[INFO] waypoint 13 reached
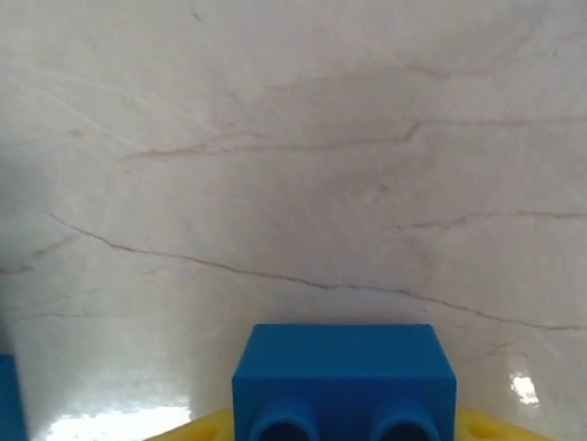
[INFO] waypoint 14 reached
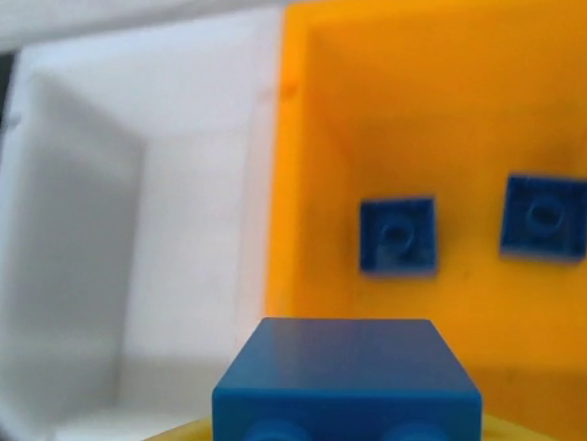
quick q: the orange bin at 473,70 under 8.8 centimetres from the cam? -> No
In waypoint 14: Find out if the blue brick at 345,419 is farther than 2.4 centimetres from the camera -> Yes
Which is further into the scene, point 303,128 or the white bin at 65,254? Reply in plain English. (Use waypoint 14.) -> Of point 303,128 and the white bin at 65,254, the one farther from the camera is the white bin at 65,254.
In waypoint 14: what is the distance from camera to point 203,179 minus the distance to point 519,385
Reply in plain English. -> The offset in depth of point 203,179 relative to point 519,385 is 7.5 centimetres.
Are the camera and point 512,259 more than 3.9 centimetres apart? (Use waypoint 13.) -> Yes
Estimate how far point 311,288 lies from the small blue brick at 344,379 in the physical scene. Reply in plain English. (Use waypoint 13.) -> Measured point to point, the small blue brick at 344,379 and point 311,288 are 2.3 centimetres apart.
